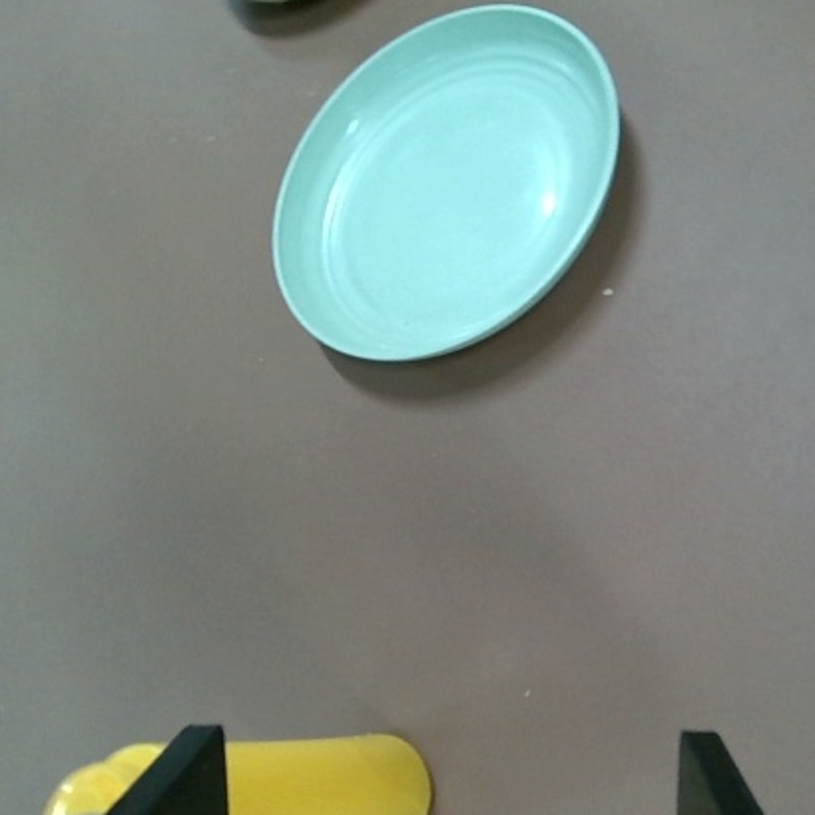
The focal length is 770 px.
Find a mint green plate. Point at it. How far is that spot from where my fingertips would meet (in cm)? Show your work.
Where the fingertips would meet: at (460, 748), depth ≈ 16.4 cm
Mint green plate: at (447, 184), depth ≈ 40.9 cm
Ahead = object depth - fingertip depth = 40.9 - 16.4 = 24.5 cm
Right of the fingertips ≈ -2.3 cm
Down from the fingertips ≈ -21.1 cm
Distance = √(ahead² + right² + down²) = √(24.5² + (-2.3)² + (-21.1)²) = 32.4 cm
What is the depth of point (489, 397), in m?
0.37
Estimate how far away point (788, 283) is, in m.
0.32
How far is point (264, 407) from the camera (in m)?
0.43
